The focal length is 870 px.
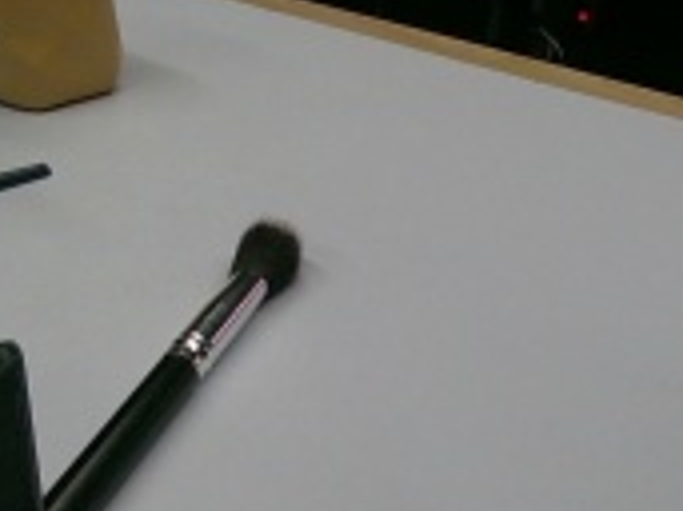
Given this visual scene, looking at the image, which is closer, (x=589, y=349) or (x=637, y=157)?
(x=589, y=349)

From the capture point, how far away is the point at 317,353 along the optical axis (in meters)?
0.258

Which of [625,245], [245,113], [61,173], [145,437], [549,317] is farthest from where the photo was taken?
[245,113]

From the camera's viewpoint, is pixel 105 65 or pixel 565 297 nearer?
pixel 565 297

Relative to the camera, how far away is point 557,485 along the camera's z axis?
210 millimetres

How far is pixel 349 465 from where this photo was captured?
0.708 ft

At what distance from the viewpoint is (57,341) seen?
26.1 centimetres

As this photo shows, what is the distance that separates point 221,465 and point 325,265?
0.341ft

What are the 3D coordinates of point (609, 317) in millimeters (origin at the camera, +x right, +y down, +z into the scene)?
(87, 20, 278)

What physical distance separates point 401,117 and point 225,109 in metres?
0.085

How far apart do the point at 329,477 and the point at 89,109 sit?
0.895 ft

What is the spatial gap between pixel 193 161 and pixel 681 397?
0.224m

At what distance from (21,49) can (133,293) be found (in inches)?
7.12

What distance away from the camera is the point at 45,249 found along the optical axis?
30.9 centimetres

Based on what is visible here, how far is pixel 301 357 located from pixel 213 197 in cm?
11.3

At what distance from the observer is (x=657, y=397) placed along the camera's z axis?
24.1 cm

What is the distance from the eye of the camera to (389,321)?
273mm

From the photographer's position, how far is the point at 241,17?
22.17 inches

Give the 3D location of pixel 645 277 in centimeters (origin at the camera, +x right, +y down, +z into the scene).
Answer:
(10.7, 0.8, 30.1)

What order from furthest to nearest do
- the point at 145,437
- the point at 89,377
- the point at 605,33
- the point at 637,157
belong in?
the point at 605,33 → the point at 637,157 → the point at 89,377 → the point at 145,437

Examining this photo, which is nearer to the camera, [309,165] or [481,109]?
[309,165]

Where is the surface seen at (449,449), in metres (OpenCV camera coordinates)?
(0.028, 0.050, 0.221)

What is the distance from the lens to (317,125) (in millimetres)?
418
